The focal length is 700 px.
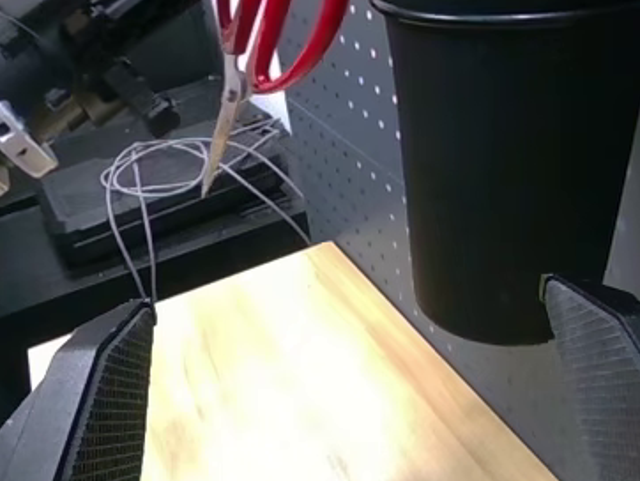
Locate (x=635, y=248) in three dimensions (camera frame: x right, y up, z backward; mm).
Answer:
(134, -3, -296)

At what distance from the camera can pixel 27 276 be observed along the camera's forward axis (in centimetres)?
85.8

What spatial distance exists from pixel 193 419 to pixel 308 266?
0.202 metres

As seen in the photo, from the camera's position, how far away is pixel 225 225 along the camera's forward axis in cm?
90.7

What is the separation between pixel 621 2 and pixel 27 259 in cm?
85.4

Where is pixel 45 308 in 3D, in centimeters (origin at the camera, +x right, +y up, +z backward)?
(-32.6, -8.1, -81.8)

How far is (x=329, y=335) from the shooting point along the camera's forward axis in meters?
0.564

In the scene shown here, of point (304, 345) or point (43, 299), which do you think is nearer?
point (304, 345)

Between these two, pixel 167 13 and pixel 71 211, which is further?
pixel 71 211

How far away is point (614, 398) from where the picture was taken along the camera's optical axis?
0.101 metres

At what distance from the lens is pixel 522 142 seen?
19.8 cm

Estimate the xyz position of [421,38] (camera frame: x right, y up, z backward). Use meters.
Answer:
(0.029, 0.057, -0.198)

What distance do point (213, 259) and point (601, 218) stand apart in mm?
703

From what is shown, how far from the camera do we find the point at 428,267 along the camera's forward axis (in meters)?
0.240

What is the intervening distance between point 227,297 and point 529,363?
29.2cm

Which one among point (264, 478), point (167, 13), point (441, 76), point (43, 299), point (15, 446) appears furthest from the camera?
point (43, 299)

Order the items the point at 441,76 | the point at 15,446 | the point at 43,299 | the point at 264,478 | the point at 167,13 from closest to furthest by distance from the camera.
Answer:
the point at 15,446
the point at 441,76
the point at 167,13
the point at 264,478
the point at 43,299

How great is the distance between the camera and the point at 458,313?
237mm

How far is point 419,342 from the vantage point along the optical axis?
54.9cm

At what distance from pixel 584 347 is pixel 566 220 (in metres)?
0.105

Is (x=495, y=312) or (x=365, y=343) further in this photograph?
(x=365, y=343)

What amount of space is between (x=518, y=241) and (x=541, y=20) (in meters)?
0.068

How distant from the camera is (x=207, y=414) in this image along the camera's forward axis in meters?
0.501
